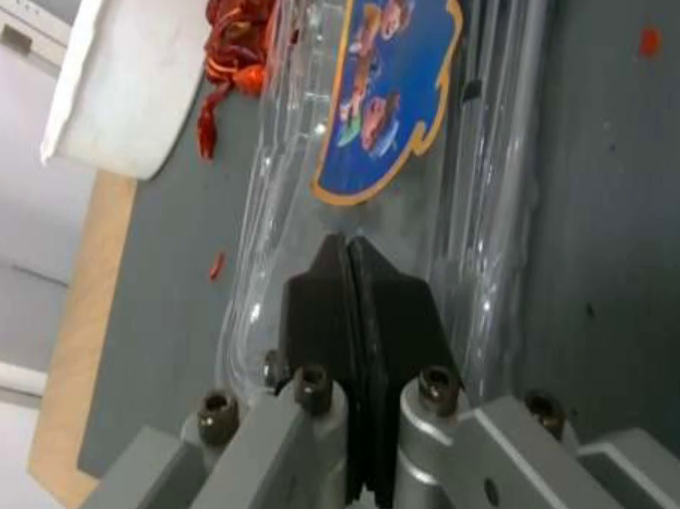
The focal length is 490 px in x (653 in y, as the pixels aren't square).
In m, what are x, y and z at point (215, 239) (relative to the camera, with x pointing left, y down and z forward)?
(0.077, -0.007, 0.295)

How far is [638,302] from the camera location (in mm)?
106

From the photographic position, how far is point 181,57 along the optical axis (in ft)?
1.245

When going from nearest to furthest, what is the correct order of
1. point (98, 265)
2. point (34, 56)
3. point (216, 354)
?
point (216, 354) → point (98, 265) → point (34, 56)

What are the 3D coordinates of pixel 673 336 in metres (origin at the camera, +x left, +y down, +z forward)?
(-0.066, 0.012, 0.100)

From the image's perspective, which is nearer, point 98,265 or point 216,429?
point 216,429

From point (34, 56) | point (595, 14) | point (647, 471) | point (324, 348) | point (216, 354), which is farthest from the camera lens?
point (34, 56)

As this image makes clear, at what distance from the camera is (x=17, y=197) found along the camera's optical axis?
2.966 feet

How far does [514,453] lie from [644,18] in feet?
0.304

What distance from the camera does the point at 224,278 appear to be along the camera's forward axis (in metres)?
0.269

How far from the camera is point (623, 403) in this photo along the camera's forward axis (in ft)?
0.341

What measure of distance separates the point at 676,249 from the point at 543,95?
0.047 m

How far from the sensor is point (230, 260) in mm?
269

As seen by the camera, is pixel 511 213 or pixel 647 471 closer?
pixel 647 471

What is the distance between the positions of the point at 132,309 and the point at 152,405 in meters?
0.111

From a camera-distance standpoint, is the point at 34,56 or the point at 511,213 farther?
the point at 34,56

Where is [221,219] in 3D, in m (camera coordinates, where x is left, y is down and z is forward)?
(0.073, -0.016, 0.293)

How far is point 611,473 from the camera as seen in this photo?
0.076 metres

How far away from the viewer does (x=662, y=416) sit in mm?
98

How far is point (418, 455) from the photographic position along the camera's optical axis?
0.087 meters

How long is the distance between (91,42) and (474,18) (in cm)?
29.4

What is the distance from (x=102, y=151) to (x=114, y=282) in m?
0.118

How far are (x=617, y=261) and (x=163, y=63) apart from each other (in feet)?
1.145
